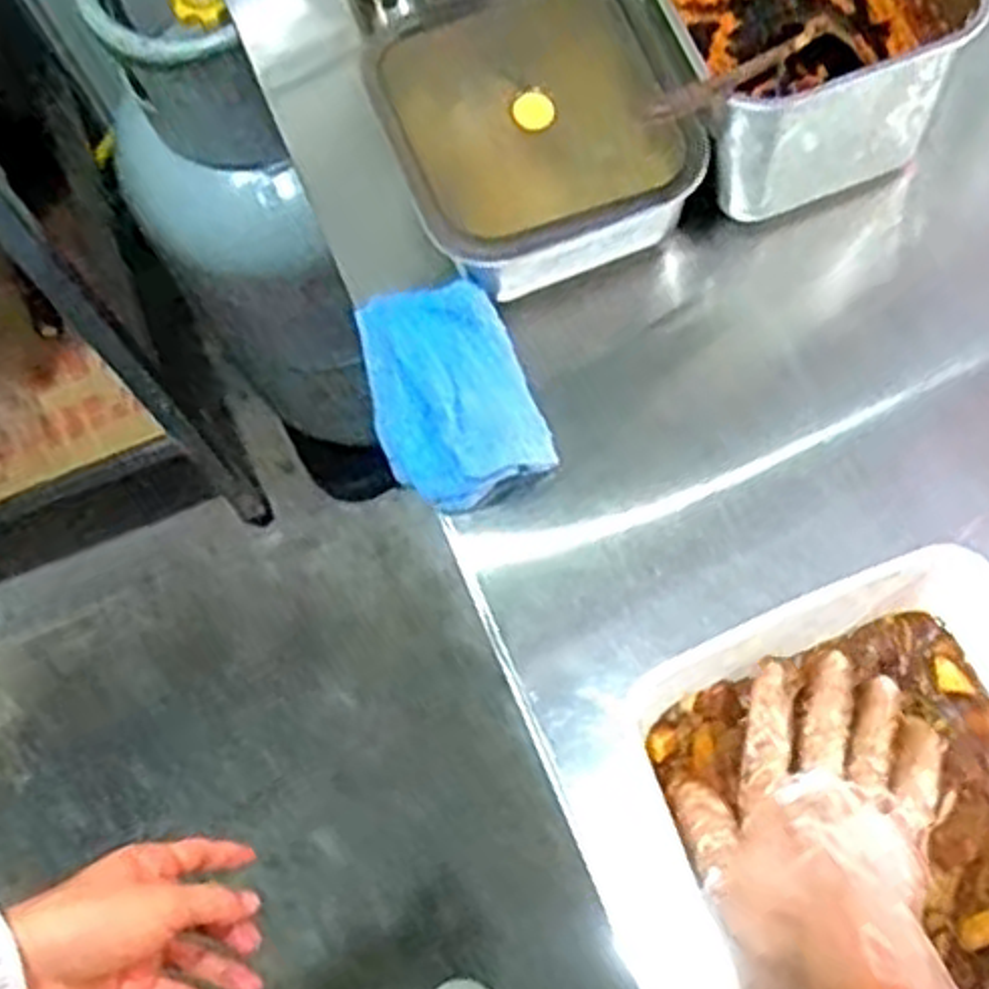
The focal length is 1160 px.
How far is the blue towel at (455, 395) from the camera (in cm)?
70.7
